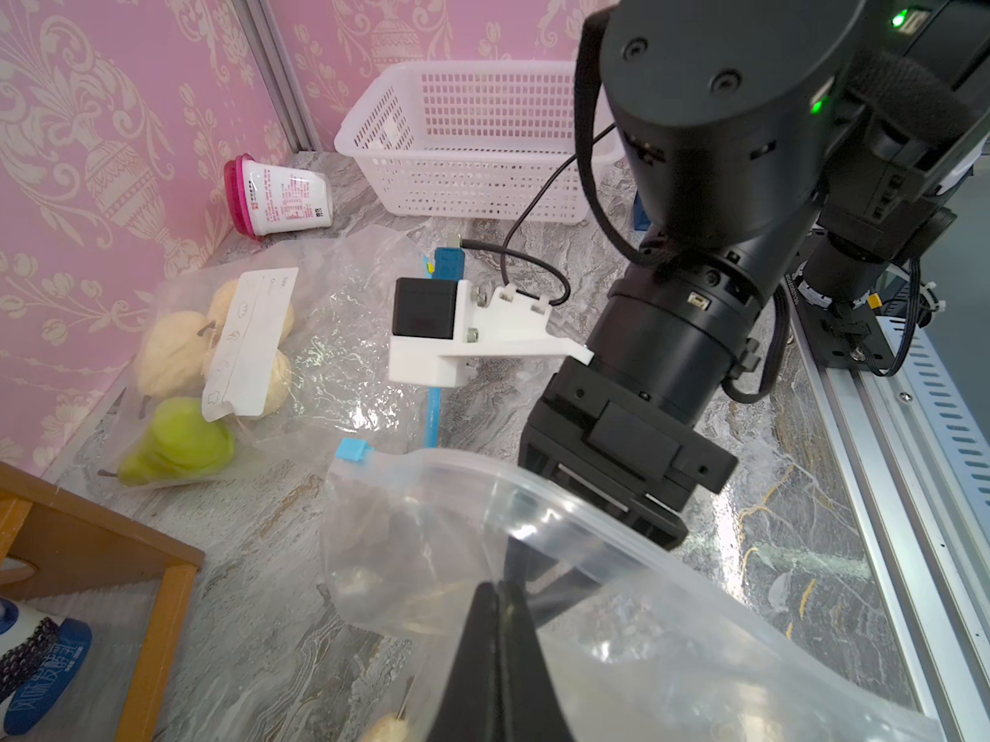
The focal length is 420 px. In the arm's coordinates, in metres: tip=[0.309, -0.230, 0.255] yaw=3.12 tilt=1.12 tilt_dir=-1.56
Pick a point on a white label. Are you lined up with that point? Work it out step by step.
White label: at (245, 351)
Where the gripper would land, going straight down: (521, 669)
Gap right in the image ~ -0.210 m
Gap up in the image ~ 0.190 m
Image right, in the arm's axes = (cos(yaw), sin(yaw)) = (cos(3.12), sin(3.12)) = (-1.000, 0.022)
Image up, in the arm's axes = (-sin(yaw), cos(yaw)) = (-0.022, -1.000)
Move = gap right * image right + gap up * image up = -0.210 * (-1.000, 0.022) + 0.190 * (-0.022, -1.000) = (0.206, -0.195) m
Goal = tip + move = (0.309, -0.230) + (0.206, -0.195) = (0.515, -0.425) m
Length of the move = sqrt(0.206**2 + (-0.195)**2) = 0.284 m
Lined up (within 0.02 m)? 0.284 >= 0.02, so no
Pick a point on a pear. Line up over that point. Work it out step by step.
Pear: at (184, 446)
Where the gripper would land, going straight down: (521, 669)
Gap right in the image ~ -0.264 m
Gap up in the image ~ 0.135 m
Image right, in the arm's axes = (cos(yaw), sin(yaw)) = (cos(3.12), sin(3.12)) = (-1.000, 0.022)
Image up, in the arm's axes = (-sin(yaw), cos(yaw)) = (-0.022, -1.000)
Move = gap right * image right + gap up * image up = -0.264 * (-1.000, 0.022) + 0.135 * (-0.022, -1.000) = (0.261, -0.141) m
Goal = tip + move = (0.309, -0.230) + (0.261, -0.141) = (0.570, -0.371) m
Length of the move = sqrt(0.261**2 + (-0.141)**2) = 0.297 m
Lined up before the move (within 0.02 m)? 0.297 >= 0.02, so no
